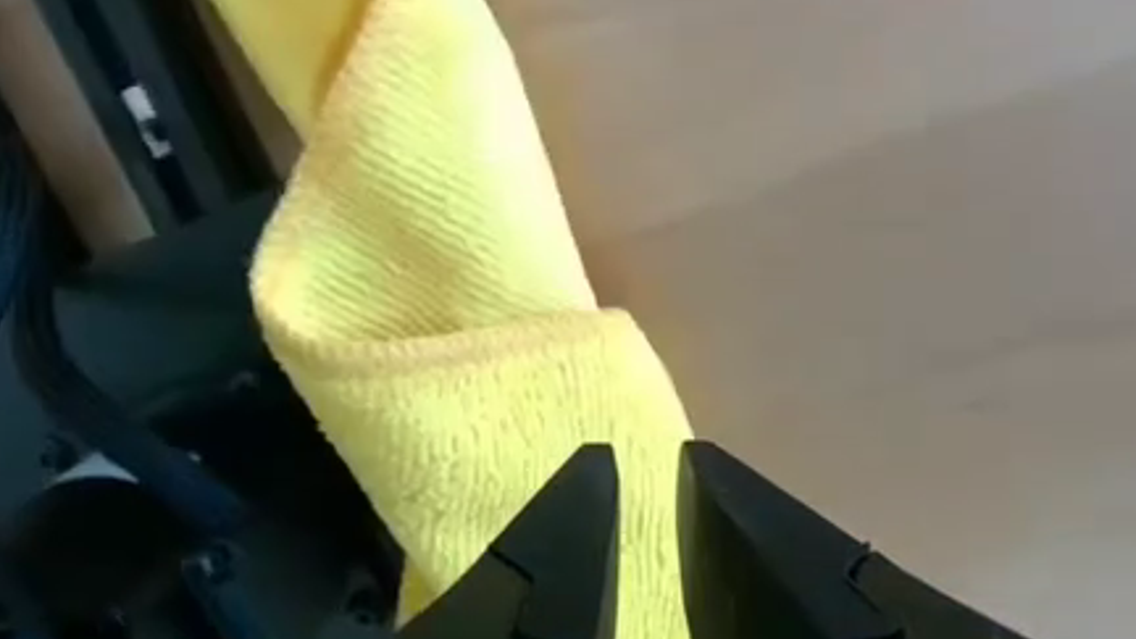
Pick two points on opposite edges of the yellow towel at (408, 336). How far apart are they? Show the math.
Actual size ≈ 5.6 cm
Opposite edges: (300, 389), (577, 254)
Size in the image = √((577 − 300)² + (389 − 254)²) = 308 px
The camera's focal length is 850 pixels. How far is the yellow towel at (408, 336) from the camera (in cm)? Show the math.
Depth = focal length × actual size / size in the image = 850 × 5.6 / 308 = 15.5 cm
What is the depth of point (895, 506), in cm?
18.9
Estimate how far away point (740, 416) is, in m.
0.189
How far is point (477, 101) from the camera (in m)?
0.151
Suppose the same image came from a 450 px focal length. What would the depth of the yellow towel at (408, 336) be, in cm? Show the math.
Depth = focal length × actual size / size in the image = 450 × 5.6 / 308 = 8.2 cm
